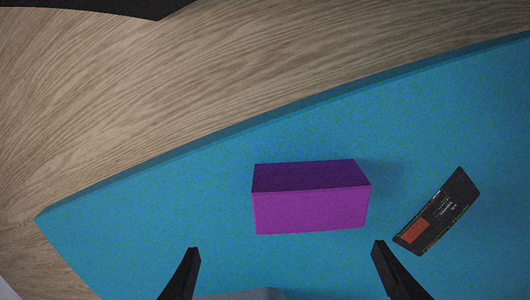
1. How much does the wrist need to advance for the fingertips to be even with the block in m?
0.011
2. Tell me how far the end effector's fingertips are from the card. [m]
0.146
3. Estimate the distance from the fingertips to pixel x=470, y=97. [m]
0.169
4. Sideways move to line up with pixel x=494, y=126, please. [m] Count right as positive.
0.178
5. For this frame, decide whether the end effector is aligned with the block to within 0.017 m. True or false?
False
6. how far left or right do the fingers have to go to be in line with pixel x=322, y=242
[m] Count right as positive.
0.033
